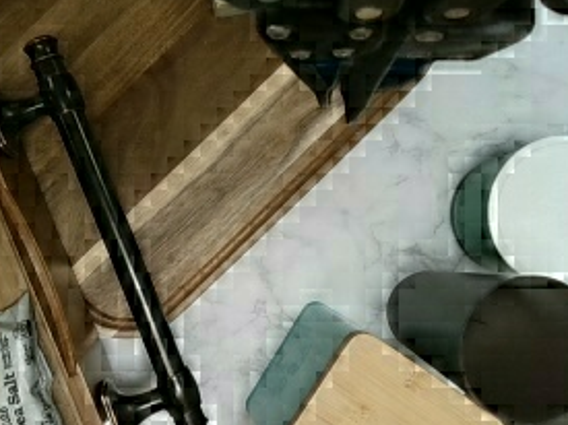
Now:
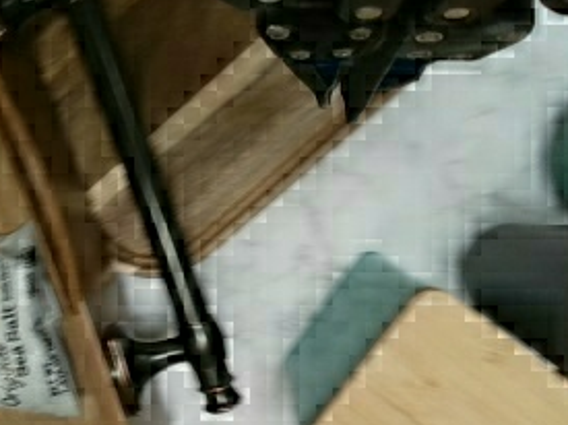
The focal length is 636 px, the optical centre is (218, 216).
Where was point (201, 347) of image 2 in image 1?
[178, 396]
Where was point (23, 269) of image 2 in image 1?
[21, 339]
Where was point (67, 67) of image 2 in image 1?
[51, 161]
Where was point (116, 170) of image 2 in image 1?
[97, 247]
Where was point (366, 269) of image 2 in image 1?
[309, 318]
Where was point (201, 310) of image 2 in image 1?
[177, 363]
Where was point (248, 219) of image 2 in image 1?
[211, 283]
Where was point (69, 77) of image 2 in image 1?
[54, 170]
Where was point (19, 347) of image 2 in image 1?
[19, 409]
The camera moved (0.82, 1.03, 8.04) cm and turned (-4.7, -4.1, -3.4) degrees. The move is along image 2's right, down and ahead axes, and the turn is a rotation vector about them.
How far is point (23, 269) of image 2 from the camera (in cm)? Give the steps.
In image 1: (21, 339)
Lens distortion: small
With the camera's turn undone = (21, 339) rotated by (4.7, 4.1, 3.4) degrees = (67, 274)
Parallax in x = 67 - 23 = 44 px
Pixels from centre = 67 - 218 = -151 px
Depth = (focal length × move right - pixels from centre × move ahead) / parallax = (636 × 0.82 - (-151) × 8.04) / 44 = (521.52 - (-1214.04)) / 44 = 1735.56 / 44 = 39.4 cm
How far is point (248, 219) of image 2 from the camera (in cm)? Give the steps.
In image 1: (211, 283)
Lens distortion: small
With the camera's turn undone = (211, 283) rotated by (4.7, 4.1, 3.4) degrees = (254, 231)
Parallax in y = 231 - 219 = 12 px
Pixels from centre = 231 - 216 = 15 px
Depth = (focal length × move down - pixels from centre × move ahead) / parallax = (636 × 1.03 - 15 × 8.04) / 12 = (655.08 - 120.6) / 12 = 534.48 / 12 = 44.5 cm
